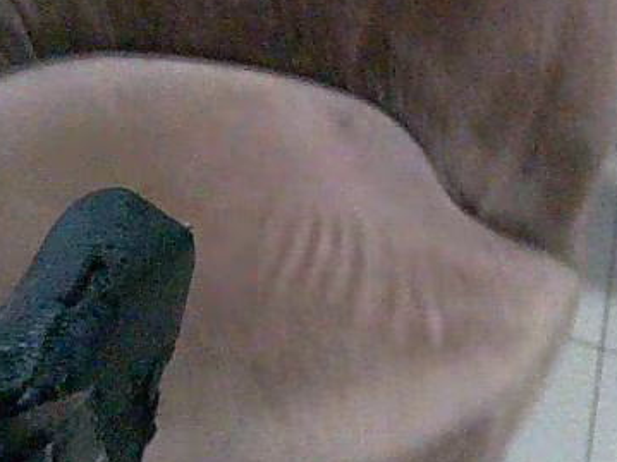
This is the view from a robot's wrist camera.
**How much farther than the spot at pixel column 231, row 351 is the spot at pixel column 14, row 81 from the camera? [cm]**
29.8 cm

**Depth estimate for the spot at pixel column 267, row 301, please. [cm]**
52.0 cm

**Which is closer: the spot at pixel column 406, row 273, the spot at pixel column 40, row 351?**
the spot at pixel column 40, row 351

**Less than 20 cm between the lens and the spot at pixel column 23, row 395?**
yes

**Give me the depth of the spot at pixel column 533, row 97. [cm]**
52.5 cm

